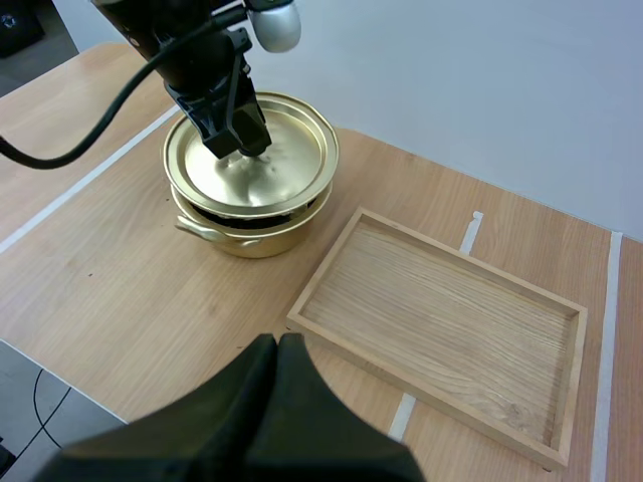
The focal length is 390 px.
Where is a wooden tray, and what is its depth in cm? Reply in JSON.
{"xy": [442, 301], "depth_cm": 40.1}
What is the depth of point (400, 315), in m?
0.389
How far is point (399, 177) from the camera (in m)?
0.511
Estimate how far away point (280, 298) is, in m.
0.400
